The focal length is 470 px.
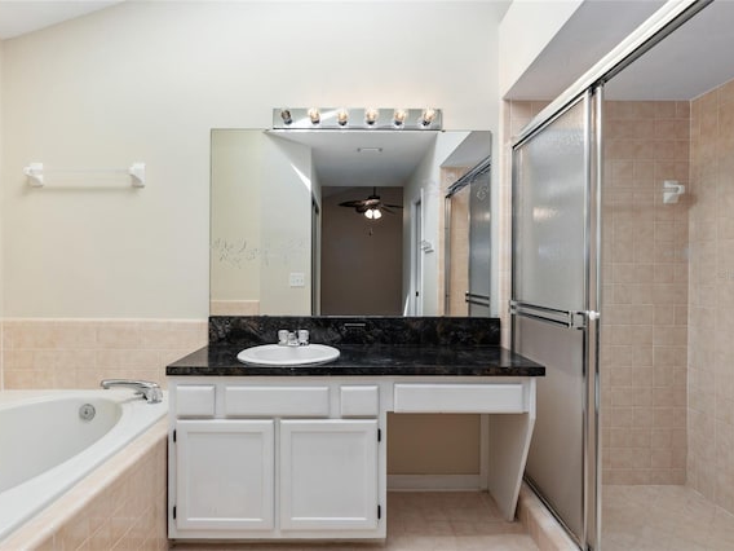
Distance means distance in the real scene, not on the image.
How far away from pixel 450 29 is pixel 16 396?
288cm

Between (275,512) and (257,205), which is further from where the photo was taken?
(257,205)

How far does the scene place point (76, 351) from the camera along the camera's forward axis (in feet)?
7.96

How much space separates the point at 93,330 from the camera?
7.98ft

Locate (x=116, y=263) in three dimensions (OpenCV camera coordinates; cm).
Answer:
(-130, -6, 243)

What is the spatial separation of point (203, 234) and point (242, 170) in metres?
0.39

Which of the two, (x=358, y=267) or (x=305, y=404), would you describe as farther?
(x=358, y=267)

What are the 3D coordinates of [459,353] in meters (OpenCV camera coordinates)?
(0.43, 0.37, 2.25)

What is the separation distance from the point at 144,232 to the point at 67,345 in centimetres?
71

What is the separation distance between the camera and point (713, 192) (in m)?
2.35

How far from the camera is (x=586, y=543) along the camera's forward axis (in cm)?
173

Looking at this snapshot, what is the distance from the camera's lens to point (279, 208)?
247 centimetres

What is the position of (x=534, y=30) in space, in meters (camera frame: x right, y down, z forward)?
(0.71, -1.04, 2.04)

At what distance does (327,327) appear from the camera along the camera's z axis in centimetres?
247

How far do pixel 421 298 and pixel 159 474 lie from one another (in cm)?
145

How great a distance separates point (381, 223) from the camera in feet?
8.24

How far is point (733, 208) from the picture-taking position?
7.35ft

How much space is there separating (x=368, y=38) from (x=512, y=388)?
188 centimetres

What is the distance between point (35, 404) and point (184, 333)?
2.37 ft

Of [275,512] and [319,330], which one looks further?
[319,330]

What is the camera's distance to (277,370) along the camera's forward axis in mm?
1882
